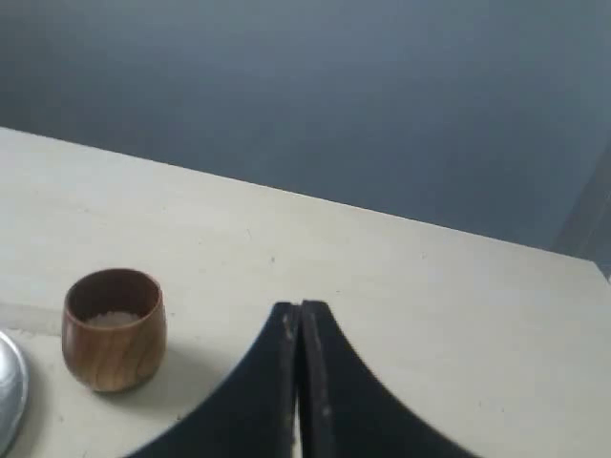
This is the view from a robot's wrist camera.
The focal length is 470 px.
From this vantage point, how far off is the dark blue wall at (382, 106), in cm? Around 87.7 centimeters.
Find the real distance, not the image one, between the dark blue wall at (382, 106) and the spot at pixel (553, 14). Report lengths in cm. Around 30.7 centimeters.
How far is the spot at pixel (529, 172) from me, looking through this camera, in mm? Around 912 millimeters.
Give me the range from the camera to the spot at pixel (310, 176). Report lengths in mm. Around 960 millimeters.
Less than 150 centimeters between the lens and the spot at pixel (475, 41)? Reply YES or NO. YES.
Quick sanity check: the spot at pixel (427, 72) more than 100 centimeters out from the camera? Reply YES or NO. NO.
